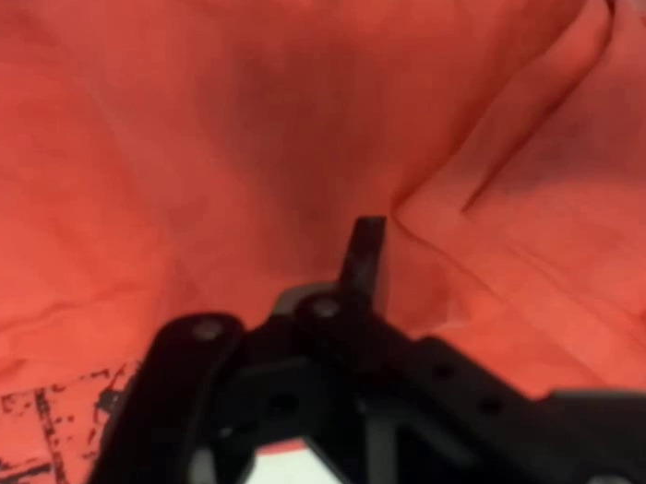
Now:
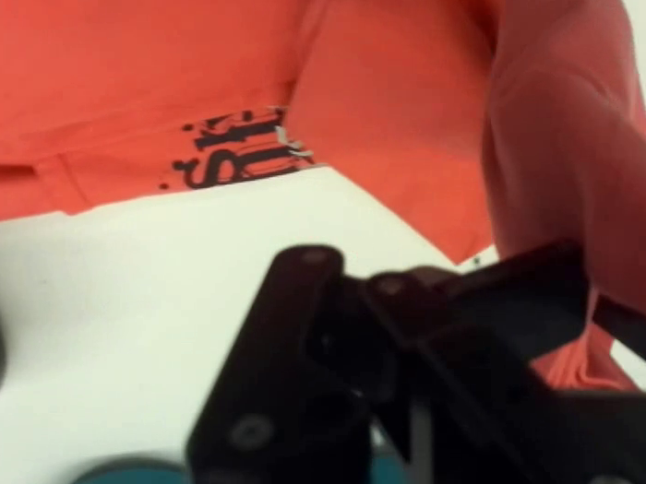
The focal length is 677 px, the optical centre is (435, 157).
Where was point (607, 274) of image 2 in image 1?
on the gripper
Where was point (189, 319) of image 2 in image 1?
out of view
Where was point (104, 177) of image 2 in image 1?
out of view
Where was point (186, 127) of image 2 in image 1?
out of view
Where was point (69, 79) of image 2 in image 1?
out of view
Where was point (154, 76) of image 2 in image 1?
out of view
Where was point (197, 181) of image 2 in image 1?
out of view
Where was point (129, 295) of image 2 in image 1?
out of view
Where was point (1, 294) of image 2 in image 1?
out of view
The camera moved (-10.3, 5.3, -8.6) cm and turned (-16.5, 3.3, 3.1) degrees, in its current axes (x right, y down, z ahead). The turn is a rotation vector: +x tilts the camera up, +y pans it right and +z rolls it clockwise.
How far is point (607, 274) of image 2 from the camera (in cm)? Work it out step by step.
In image 1: it moves with the camera, so can't triangulate
Depth ~ 12.9 cm
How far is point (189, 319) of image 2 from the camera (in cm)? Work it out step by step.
In image 1: out of view, so can't triangulate
Depth ~ 36.4 cm
